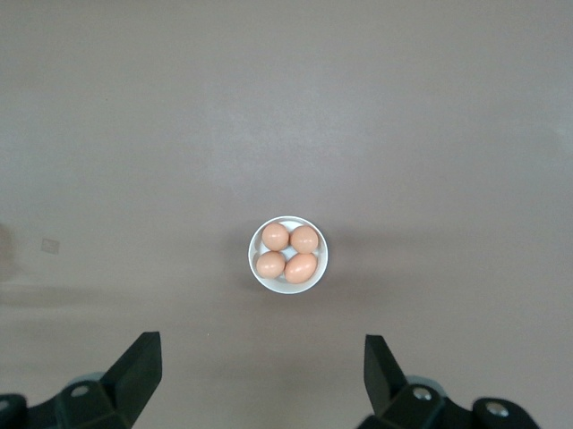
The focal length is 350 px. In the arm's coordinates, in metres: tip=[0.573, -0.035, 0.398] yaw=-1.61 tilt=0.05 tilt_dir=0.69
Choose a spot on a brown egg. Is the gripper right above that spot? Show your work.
Brown egg: pixel (301, 267)
Going straight down, the gripper lands at: (287, 237)
Offset right in the picture: about 0.021 m
Offset up in the picture: about -0.046 m
Picture right, in the arm's axes = (cos(yaw), sin(yaw)) = (cos(-1.61), sin(-1.61)) = (-0.039, -0.999)
Picture up, in the arm's axes = (-sin(yaw), cos(yaw)) = (0.999, -0.039)
Move = offset right * picture right + offset up * picture up = 0.021 * (-0.039, -0.999) + (-0.046) * (0.999, -0.039) = (-0.047, -0.019) m
New position = tip + move = (0.573, -0.035) + (-0.047, -0.019) = (0.526, -0.054) m
Distance to move = sqrt((-0.047)^2 + (-0.019)^2) = 0.051 m
Lined up (within 0.02 m)? 0.051 >= 0.02, so no
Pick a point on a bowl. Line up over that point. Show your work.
Bowl: pixel (279, 285)
Going straight down, the gripper lands at: (287, 237)
Offset right in the picture: about -0.012 m
Offset up in the picture: about -0.076 m
Picture right, in the arm's axes = (cos(yaw), sin(yaw)) = (cos(-1.61), sin(-1.61)) = (-0.039, -0.999)
Picture up, in the arm's axes = (-sin(yaw), cos(yaw)) = (0.999, -0.039)
Move = offset right * picture right + offset up * picture up = -0.012 * (-0.039, -0.999) + (-0.076) * (0.999, -0.039) = (-0.075, 0.015) m
New position = tip + move = (0.573, -0.035) + (-0.075, 0.015) = (0.498, -0.020) m
Distance to move = sqrt((-0.075)^2 + 0.015^2) = 0.076 m
Lined up to begin with (within 0.02 m)? 0.076 >= 0.02, so no
